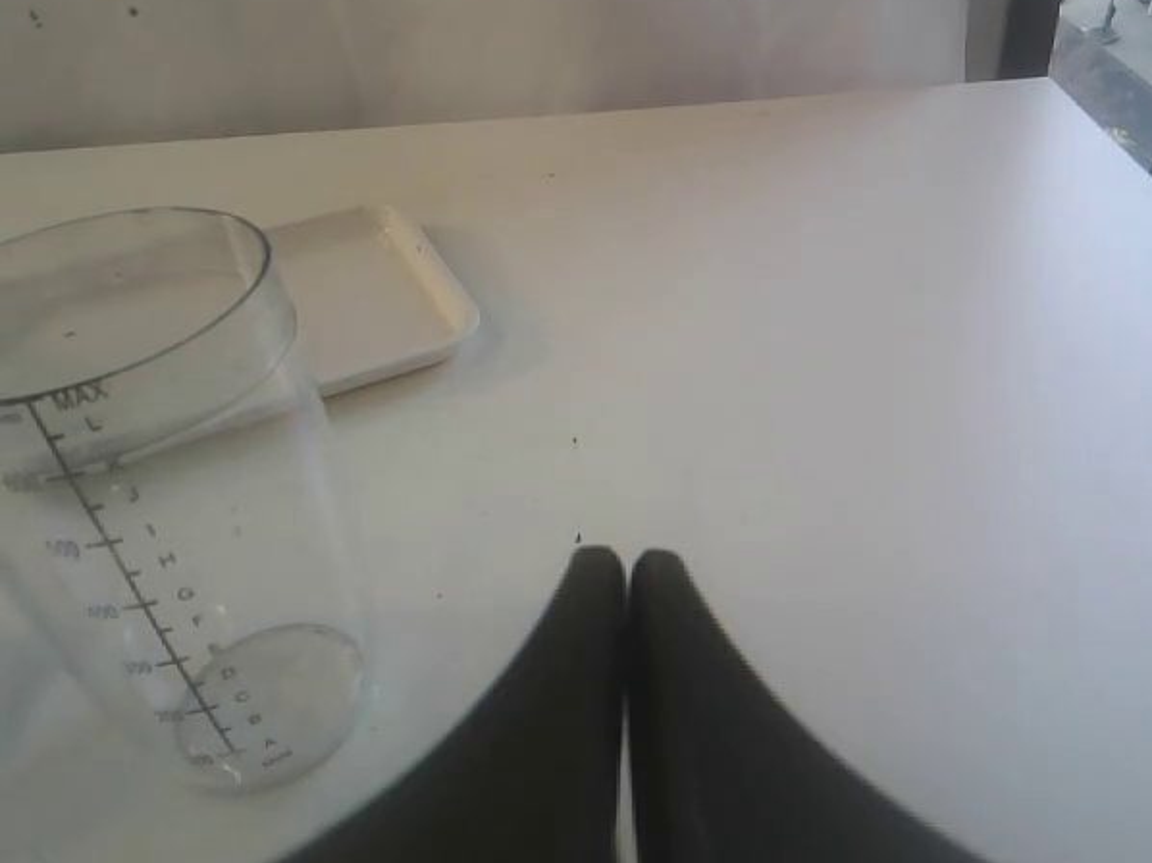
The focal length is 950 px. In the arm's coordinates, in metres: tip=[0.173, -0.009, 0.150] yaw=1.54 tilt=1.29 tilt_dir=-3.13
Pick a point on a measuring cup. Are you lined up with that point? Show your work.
Measuring cup: at (164, 494)
Where the gripper would land if lowered straight down: below the picture
Offset right in the picture ≈ -0.101 m
Offset up in the picture ≈ 0.075 m
Picture right, in the arm's axes = (cos(yaw), sin(yaw)) = (cos(1.54), sin(1.54)) = (0.031, 1.000)
Picture up, in the arm's axes = (-sin(yaw), cos(yaw)) = (-1.000, 0.031)
Move = offset right * picture right + offset up * picture up = -0.101 * (0.031, 1.000) + 0.075 * (-1.000, 0.031) = (-0.078, -0.099) m
Target = tip + move = (0.173, -0.009) + (-0.078, -0.099) = (0.095, -0.108) m
Distance to move = sqrt((-0.078)^2 + (-0.099)^2) = 0.126 m
Lined up (within 0.02 m)? 0.126 >= 0.02, so no
